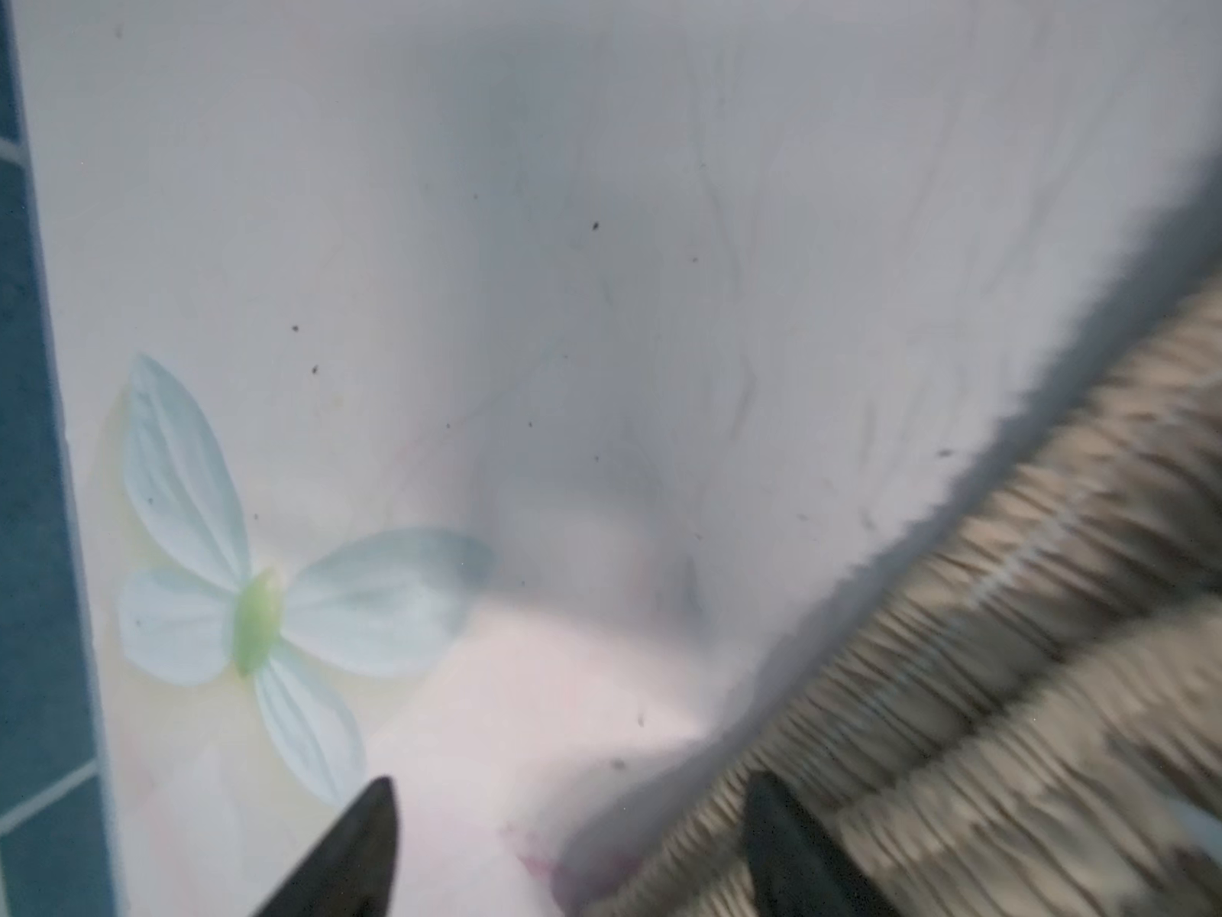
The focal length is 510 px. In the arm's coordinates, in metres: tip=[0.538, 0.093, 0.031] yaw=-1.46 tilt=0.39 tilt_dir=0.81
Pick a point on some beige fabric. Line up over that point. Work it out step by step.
Beige fabric: at (1162, 501)
Spot straight below the gripper: (590, 725)
Offset right in the image ~ 0.088 m
Offset up in the image ~ 0.054 m
Image right, in the arm's axes = (cos(yaw), sin(yaw)) = (cos(-1.46), sin(-1.46)) = (0.111, -0.994)
Image up, in the arm's axes = (-sin(yaw), cos(yaw)) = (0.994, 0.111)
Move = offset right * image right + offset up * image up = 0.088 * (0.111, -0.994) + 0.054 * (0.994, 0.111) = (0.063, -0.081) m
New position = tip + move = (0.538, 0.093) + (0.063, -0.081) = (0.601, 0.012) m
Length of the move = sqrt(0.063**2 + (-0.081)**2) = 0.103 m
Lined up before the move (within 0.02 m)? 0.103 >= 0.02, so no
